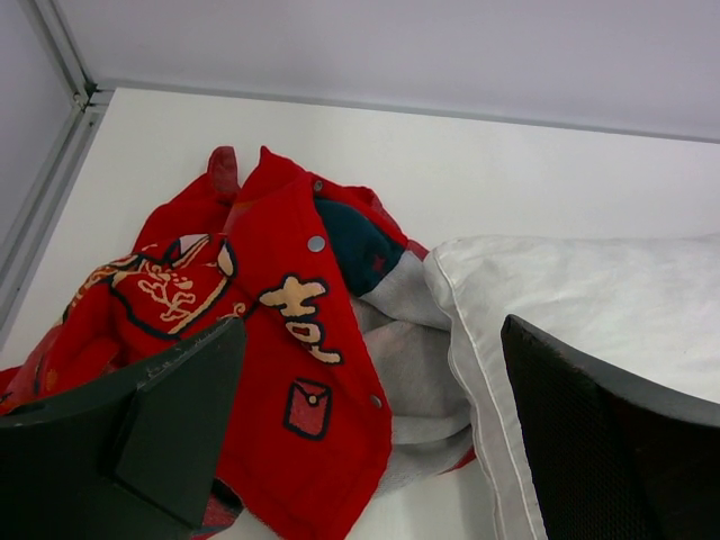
Relative to the camera, the pillowcase at (x=596, y=309) sits at a depth of 28.7 centimeters.
The depth at point (x=470, y=113) is 68.4 centimeters.
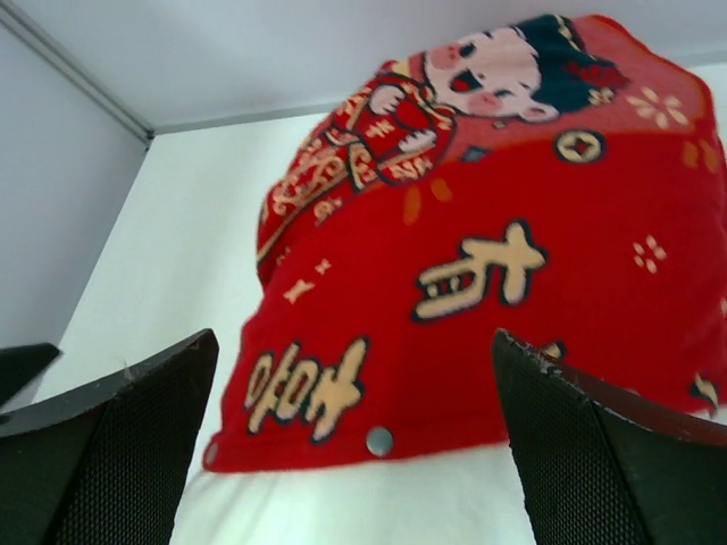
Relative to the camera, the metal snap at (x=378, y=439) sits at a depth of 23.5 centimeters.
The depth at point (x=691, y=387) is 23.0 centimeters.
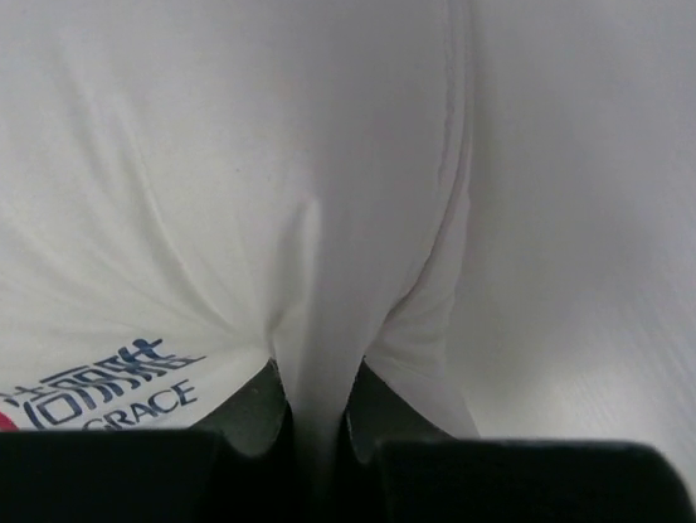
Relative to the camera, the pillow at (x=183, y=148) sits at a depth of 22.8 centimeters.
The depth at point (x=292, y=141) is 21.5 centimeters.
